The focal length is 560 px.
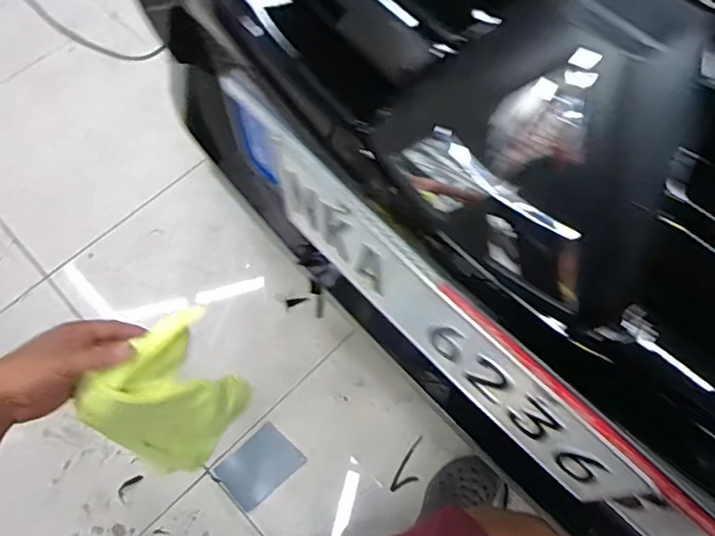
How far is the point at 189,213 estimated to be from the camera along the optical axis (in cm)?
138.3

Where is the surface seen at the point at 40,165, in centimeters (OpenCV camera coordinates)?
(-86.9, -28.0, 153.6)

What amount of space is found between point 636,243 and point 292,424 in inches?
38.36

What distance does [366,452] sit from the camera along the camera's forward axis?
3.724 ft

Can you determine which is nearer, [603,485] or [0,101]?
[603,485]

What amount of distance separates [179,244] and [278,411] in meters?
0.488

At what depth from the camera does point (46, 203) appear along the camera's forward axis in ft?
4.809

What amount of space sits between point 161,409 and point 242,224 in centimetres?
79.0

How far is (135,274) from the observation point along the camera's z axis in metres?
1.350

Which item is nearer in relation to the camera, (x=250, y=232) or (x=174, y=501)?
(x=174, y=501)

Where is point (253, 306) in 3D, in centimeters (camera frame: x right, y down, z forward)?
(-23.6, 8.7, 127.5)

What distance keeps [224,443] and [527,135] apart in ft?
3.273

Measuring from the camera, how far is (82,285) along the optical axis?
1.342 meters

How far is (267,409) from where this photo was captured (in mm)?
1179

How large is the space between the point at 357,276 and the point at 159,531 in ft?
2.753

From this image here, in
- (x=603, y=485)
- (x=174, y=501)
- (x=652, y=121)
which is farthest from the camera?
(x=174, y=501)

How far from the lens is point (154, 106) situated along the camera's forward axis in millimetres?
1598

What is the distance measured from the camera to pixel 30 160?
1.542 meters

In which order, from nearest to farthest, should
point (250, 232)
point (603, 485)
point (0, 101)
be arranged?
point (603, 485) → point (250, 232) → point (0, 101)

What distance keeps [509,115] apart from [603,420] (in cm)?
20.6

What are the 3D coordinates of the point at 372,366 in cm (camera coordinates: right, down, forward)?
(3.1, 20.7, 118.3)

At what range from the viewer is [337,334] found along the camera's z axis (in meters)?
1.211

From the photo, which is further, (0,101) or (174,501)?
(0,101)
